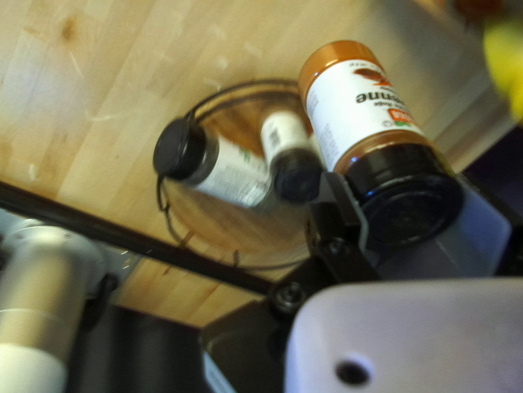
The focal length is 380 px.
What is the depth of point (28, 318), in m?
0.36
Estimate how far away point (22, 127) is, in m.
0.39
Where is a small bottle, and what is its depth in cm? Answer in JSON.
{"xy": [378, 150], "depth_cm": 15.7}
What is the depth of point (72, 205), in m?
0.46
